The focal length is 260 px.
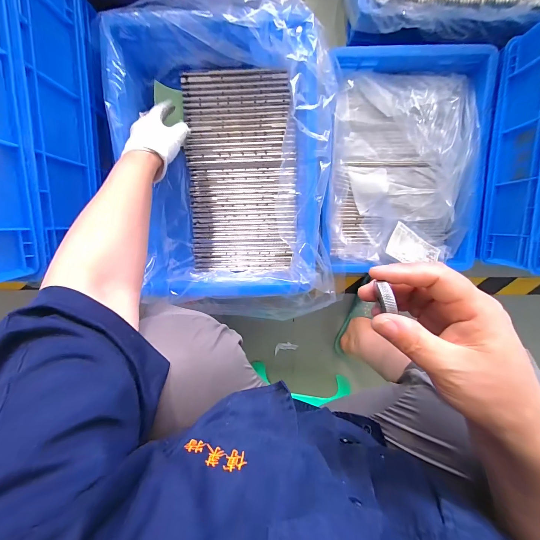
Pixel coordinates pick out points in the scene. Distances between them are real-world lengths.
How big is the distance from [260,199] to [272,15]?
25.9 cm

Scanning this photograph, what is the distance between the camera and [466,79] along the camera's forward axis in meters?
0.49

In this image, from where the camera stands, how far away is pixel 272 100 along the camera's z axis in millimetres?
466

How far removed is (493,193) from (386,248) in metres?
0.23

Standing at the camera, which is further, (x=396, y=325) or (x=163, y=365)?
(x=163, y=365)

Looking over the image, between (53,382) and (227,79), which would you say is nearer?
(53,382)

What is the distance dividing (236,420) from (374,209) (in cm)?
48.0

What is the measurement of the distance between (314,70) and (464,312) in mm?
386

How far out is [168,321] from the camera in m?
0.31

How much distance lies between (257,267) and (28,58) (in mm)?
413

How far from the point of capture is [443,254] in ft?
1.76

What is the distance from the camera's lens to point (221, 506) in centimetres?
15.9

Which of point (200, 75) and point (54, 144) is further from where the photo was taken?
point (200, 75)

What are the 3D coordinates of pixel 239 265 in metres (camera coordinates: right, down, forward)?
(-0.062, -0.009, 0.528)

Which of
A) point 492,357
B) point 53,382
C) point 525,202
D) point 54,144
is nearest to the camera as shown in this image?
point 492,357

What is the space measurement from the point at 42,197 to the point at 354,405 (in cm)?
53.5

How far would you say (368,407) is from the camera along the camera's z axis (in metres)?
0.40

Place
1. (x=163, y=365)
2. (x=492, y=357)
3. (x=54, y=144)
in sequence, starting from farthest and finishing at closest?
(x=54, y=144)
(x=163, y=365)
(x=492, y=357)

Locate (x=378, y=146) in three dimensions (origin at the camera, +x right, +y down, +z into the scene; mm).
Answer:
(226, -256, 535)

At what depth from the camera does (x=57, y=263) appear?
25.5cm

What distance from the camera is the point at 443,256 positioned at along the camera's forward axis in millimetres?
534

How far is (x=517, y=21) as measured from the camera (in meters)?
0.43

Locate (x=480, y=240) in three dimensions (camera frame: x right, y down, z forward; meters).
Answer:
(0.423, -0.059, 0.515)
